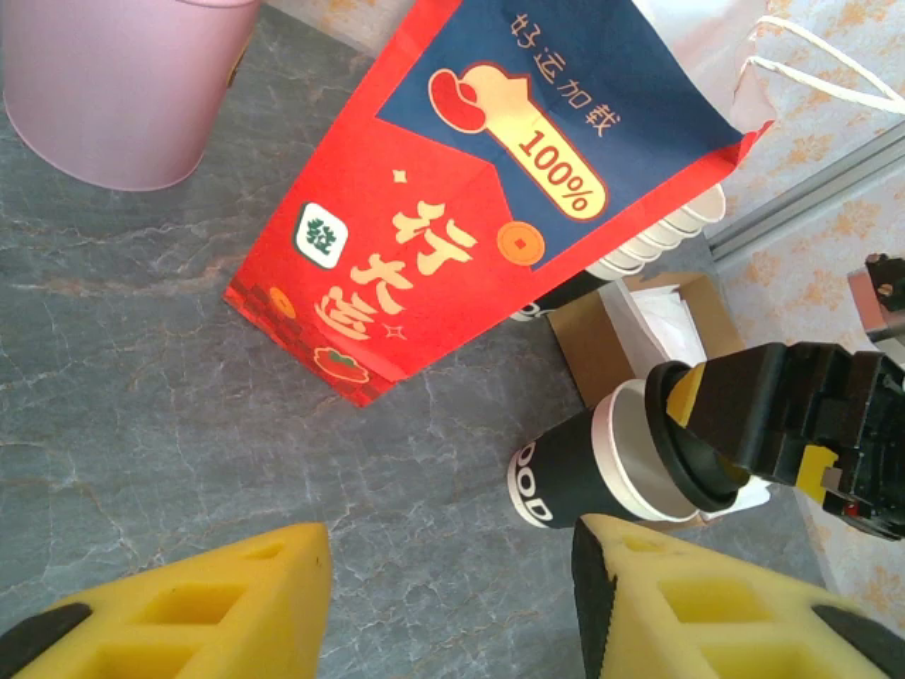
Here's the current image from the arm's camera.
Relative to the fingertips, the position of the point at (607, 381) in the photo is higher.
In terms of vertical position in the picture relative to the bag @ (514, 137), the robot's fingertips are further down.
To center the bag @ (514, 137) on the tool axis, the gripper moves 2.1 centimetres to the right and 5.1 centimetres up.
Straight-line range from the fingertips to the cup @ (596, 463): 24.9 centimetres.
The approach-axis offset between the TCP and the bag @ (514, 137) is 14.2 centimetres.
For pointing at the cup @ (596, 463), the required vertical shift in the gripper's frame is down.
